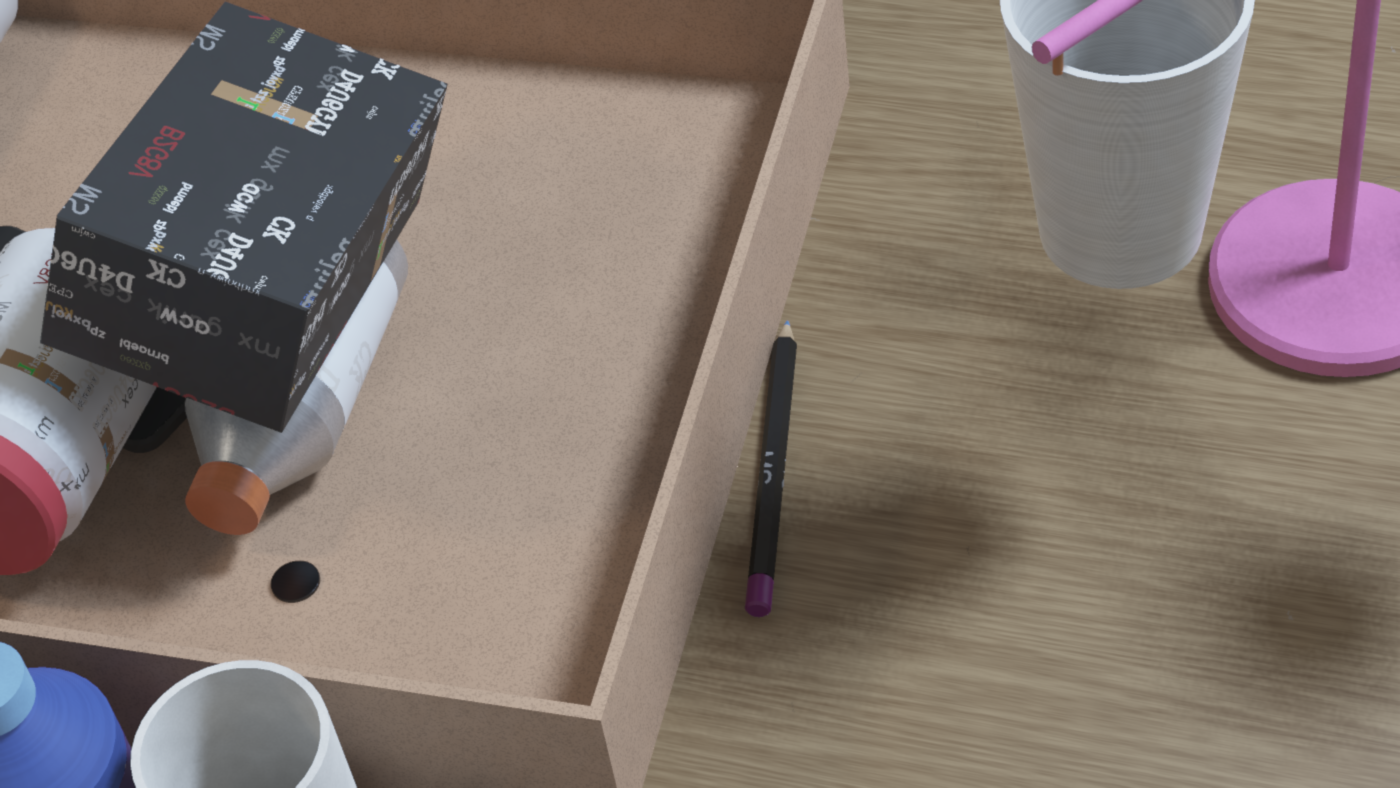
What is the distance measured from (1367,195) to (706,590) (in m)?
0.331

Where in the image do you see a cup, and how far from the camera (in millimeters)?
(1126, 132), 842 millimeters

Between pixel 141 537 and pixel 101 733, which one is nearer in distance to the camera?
pixel 101 733

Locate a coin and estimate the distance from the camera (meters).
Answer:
(295, 581), 1.038 meters

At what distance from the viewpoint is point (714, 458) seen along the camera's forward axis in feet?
3.340

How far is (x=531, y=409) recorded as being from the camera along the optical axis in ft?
3.566

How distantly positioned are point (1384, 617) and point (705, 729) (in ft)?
0.844

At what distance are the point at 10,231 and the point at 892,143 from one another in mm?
398

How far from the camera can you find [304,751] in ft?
3.024

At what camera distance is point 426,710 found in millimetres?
919

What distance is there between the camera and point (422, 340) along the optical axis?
1.119 metres

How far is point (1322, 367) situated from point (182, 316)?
17.69 inches

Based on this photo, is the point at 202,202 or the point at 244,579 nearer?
the point at 202,202

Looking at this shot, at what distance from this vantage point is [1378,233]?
1086 mm

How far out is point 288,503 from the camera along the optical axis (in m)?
1.068

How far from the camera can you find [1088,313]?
3.586ft

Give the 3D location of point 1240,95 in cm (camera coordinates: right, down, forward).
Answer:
(24.1, -13.3, 116.8)

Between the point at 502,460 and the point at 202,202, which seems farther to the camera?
the point at 502,460

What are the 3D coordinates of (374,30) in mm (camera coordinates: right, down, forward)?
(-154, -172, 1237)
